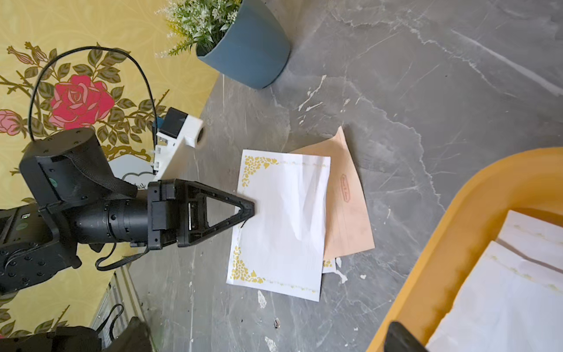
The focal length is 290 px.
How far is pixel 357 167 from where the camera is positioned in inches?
13.40

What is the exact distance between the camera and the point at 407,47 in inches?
13.97

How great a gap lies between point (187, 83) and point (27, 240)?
0.539m

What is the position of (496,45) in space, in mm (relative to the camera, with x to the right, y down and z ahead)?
(198, -113, 287)

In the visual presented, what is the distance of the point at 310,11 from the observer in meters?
0.522

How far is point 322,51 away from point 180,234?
1.095 feet

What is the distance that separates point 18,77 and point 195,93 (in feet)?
1.168

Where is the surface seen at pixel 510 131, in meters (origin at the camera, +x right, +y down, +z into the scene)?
(0.186, -0.034, 0.255)

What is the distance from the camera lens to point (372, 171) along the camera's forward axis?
32.5 centimetres

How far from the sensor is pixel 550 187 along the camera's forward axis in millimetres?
189

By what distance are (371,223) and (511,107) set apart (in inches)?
5.84

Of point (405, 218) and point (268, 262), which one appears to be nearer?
point (405, 218)

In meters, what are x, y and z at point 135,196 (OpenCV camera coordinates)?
(-0.147, 0.019, 0.284)

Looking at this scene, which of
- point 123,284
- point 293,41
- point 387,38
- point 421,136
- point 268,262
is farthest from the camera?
point 123,284

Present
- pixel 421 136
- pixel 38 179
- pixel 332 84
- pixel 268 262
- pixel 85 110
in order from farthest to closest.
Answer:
pixel 85 110, pixel 332 84, pixel 268 262, pixel 421 136, pixel 38 179

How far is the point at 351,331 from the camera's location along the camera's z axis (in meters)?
0.280

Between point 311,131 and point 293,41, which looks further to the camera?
point 293,41

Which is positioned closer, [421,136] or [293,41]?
[421,136]

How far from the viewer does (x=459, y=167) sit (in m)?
0.270

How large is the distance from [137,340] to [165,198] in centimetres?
19.5

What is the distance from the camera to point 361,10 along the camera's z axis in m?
0.433

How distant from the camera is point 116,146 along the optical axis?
64.8 cm
